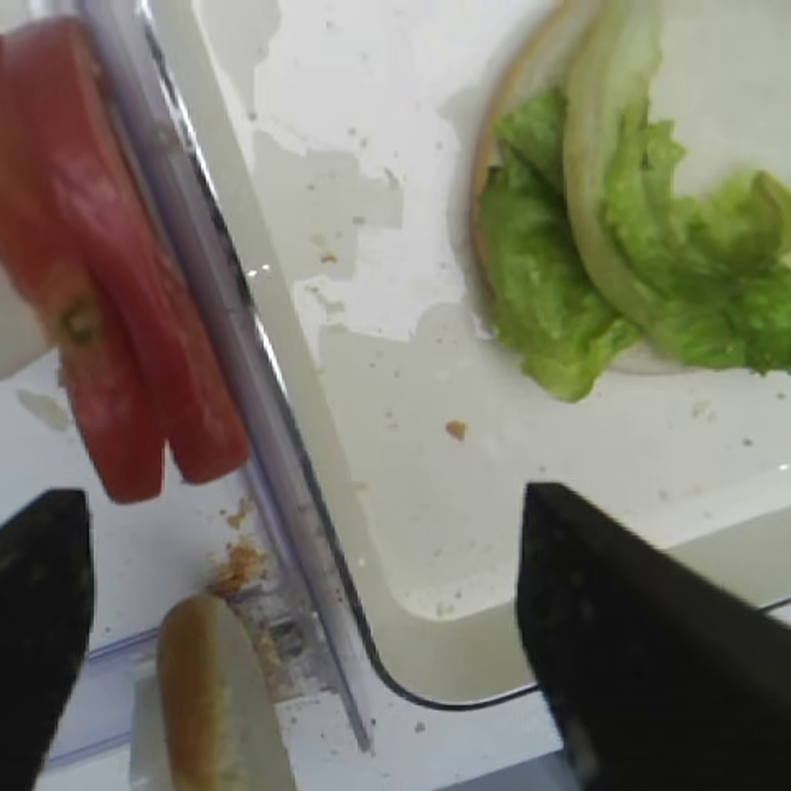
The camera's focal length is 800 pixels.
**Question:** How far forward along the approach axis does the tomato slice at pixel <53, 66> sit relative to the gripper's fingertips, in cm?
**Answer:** About 3.7 centimeters.

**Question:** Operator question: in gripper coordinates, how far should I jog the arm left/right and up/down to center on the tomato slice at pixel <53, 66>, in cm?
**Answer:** Left by 4.1 centimeters, up by 6.6 centimeters.

